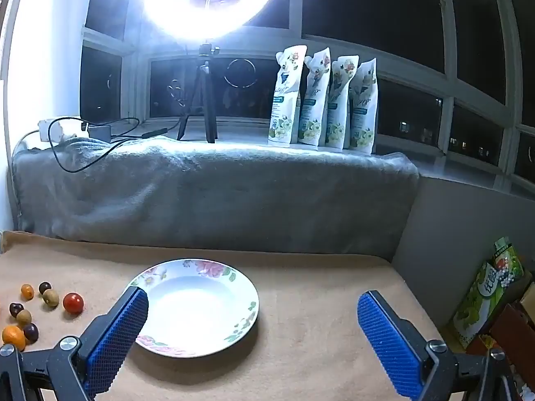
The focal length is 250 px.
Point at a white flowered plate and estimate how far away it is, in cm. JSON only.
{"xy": [202, 303], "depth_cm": 33.0}
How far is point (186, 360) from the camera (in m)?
0.249
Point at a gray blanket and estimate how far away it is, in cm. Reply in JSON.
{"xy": [158, 192], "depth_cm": 37.7}
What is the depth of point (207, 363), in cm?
24.8
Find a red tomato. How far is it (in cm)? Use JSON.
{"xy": [74, 305], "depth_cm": 27.6}
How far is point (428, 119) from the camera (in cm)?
102.0
